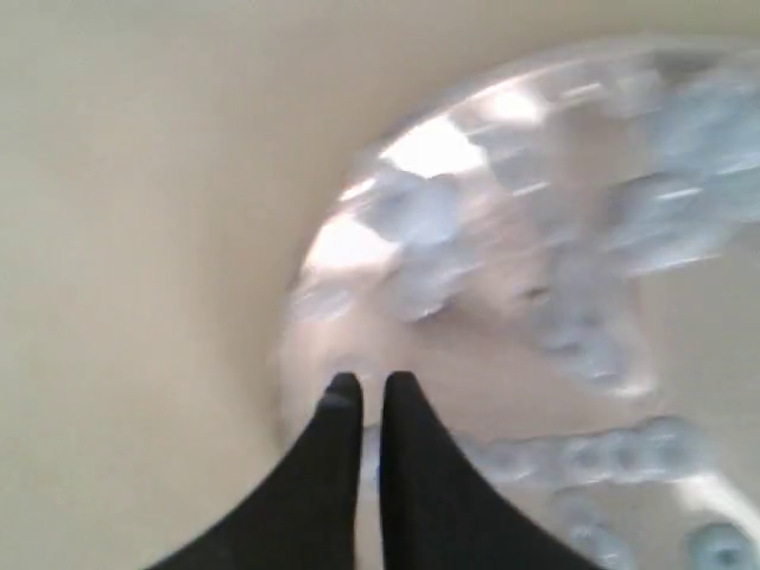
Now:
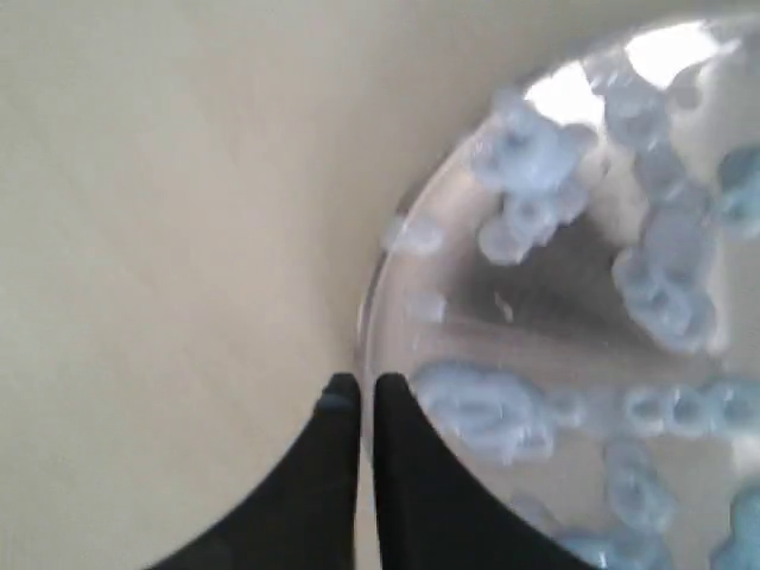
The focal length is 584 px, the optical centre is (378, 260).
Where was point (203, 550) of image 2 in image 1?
on the gripper
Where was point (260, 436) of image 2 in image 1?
hidden
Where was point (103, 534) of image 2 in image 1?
out of view
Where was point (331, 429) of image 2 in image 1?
on the gripper
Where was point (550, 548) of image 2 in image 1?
on the gripper
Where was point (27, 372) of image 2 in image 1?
out of view
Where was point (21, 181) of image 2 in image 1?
out of view
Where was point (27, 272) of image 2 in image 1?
out of view
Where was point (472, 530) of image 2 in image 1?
on the gripper
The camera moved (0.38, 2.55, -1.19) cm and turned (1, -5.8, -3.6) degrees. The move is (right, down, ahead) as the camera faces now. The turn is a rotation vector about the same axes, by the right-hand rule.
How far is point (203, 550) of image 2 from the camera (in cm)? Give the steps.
Same point in image 1: it moves with the camera, so can't triangulate
Depth ≈ 6.1 cm
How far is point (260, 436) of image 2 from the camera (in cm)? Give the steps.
Same point in image 1: hidden, so can't triangulate
Depth ≈ 19.3 cm
